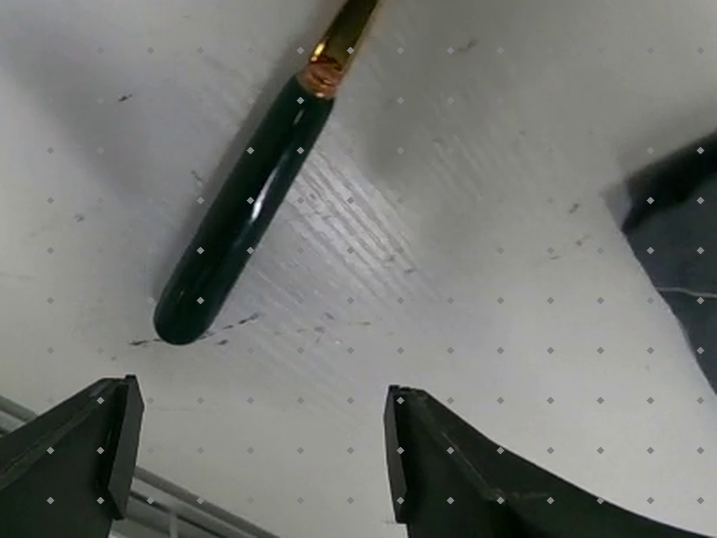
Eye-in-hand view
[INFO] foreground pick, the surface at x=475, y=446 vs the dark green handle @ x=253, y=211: The surface at x=475, y=446
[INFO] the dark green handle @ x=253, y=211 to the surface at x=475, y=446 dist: 75 millimetres
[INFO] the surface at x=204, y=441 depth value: 232 millimetres
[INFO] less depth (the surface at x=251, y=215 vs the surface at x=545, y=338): The surface at x=251, y=215
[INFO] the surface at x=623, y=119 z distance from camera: 153 millimetres
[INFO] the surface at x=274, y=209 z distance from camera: 157 millimetres
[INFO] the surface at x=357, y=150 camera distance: 154 millimetres
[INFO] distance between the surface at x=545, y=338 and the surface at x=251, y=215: 98 millimetres
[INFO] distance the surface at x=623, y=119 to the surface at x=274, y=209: 77 millimetres
